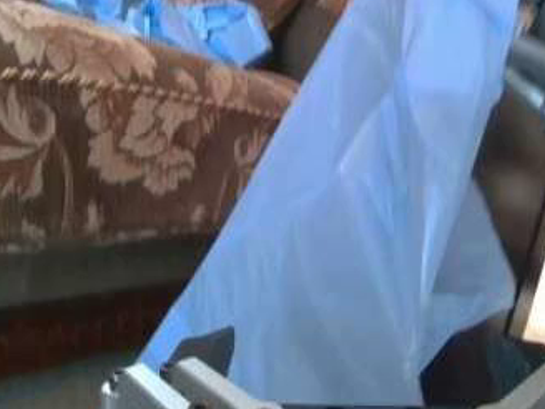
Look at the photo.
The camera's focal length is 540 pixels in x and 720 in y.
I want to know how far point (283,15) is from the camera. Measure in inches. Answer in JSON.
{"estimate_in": 51.4}
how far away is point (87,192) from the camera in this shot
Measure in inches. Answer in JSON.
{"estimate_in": 30.4}
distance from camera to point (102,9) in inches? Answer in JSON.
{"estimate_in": 44.0}
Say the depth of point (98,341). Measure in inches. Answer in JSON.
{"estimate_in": 37.4}
